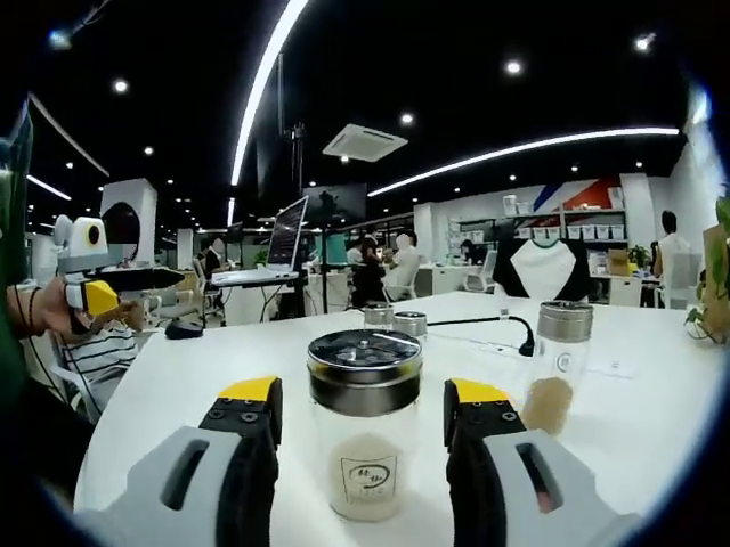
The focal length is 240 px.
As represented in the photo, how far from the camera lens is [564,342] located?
0.433 ft

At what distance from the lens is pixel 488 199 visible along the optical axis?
484.0 cm

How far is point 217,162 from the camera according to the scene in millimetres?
3258

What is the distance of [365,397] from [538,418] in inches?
7.25

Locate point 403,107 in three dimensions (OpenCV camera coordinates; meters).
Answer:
(0.493, -2.052, 2.448)

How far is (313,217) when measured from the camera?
6.756 ft

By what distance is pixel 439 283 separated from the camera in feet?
11.064

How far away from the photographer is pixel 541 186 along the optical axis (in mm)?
3866

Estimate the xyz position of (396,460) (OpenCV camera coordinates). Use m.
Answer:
(0.015, 0.087, 0.085)

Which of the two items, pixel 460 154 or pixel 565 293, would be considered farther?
pixel 460 154

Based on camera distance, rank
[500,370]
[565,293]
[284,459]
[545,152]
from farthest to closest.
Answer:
1. [545,152]
2. [565,293]
3. [500,370]
4. [284,459]

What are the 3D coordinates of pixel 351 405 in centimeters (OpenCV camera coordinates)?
(-0.4, 5.0, 8.1)

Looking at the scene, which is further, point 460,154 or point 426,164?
point 426,164

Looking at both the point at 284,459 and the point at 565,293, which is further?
the point at 565,293

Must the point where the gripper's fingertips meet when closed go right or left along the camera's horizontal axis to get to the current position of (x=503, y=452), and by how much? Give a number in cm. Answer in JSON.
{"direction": "right", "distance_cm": 2.6}

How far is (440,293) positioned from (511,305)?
2738 mm

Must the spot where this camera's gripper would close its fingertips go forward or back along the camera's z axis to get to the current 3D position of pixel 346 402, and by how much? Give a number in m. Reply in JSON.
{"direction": "back", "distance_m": 0.046}

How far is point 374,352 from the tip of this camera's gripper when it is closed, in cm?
3.9

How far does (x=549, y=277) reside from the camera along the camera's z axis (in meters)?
0.793

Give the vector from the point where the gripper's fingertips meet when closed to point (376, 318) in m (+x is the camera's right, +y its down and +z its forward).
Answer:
(0.008, 0.010, 0.214)

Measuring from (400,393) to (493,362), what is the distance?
1.010 feet

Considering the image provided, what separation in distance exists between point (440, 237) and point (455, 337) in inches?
219.33

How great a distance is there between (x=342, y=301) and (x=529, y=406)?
221.5 centimetres

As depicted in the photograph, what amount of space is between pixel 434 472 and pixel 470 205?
5909 mm

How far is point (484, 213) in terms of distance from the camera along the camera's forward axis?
16.145ft

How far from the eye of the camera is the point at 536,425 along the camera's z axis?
139 mm

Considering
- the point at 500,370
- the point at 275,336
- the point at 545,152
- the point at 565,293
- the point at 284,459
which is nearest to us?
the point at 284,459
